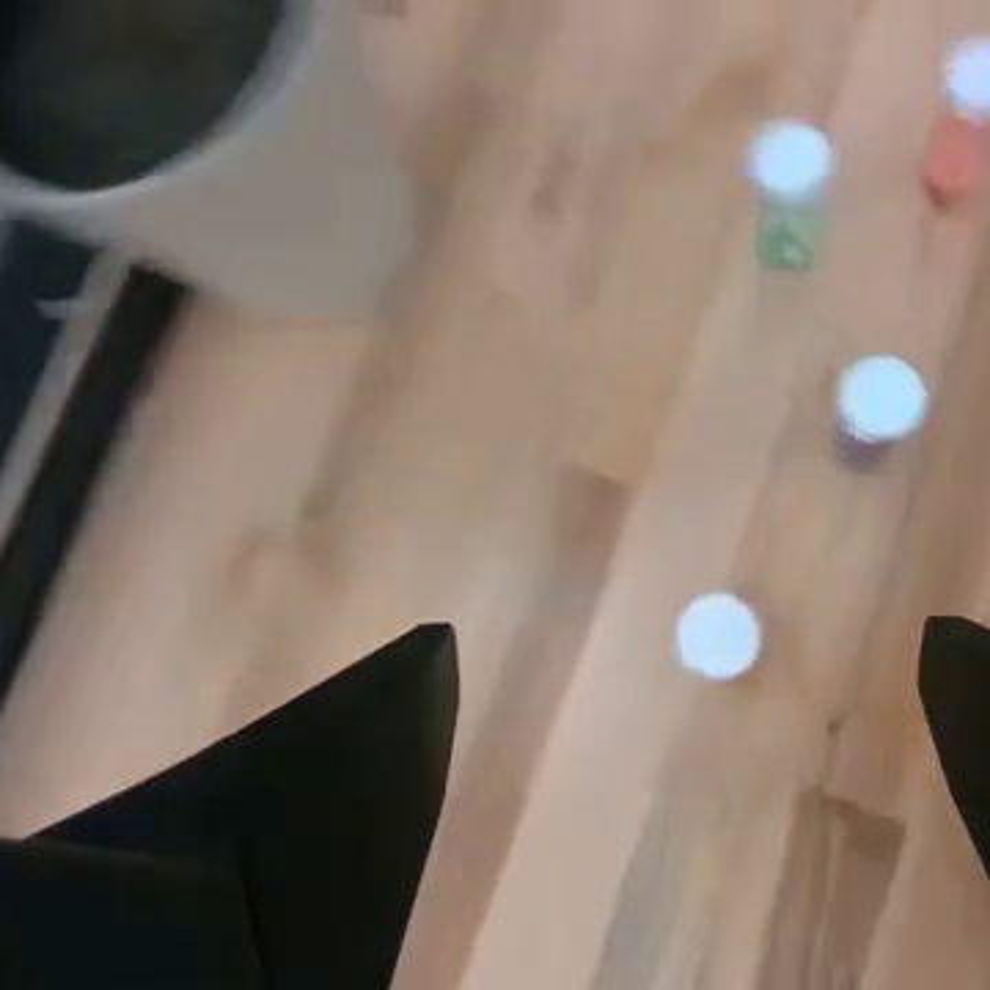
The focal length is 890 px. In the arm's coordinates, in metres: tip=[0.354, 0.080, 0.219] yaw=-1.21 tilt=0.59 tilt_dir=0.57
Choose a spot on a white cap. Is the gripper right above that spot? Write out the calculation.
White cap: pixel (719, 622)
Going straight down, the gripper lands at: (720, 695)
Gap right in the picture ≈ 0.001 m
Gap up in the picture ≈ 0.021 m
Picture right, in the arm's axes = (cos(yaw), sin(yaw)) = (cos(-1.21), sin(-1.21)) = (0.353, -0.936)
Picture up, in the arm's axes = (-sin(yaw), cos(yaw)) = (0.936, 0.353)
Move = gap right × picture right + gap up × picture up = 0.001 × (0.353, -0.936) + 0.021 × (0.936, 0.353) = (0.020, 0.006) m
Target = tip + move = (0.354, 0.080) + (0.020, 0.006) = (0.374, 0.086) m
Distance to move = √(0.020² + 0.006²) = 0.021 m
Lined up (within 0.02 m)? 0.021 ≥ 0.02, so no
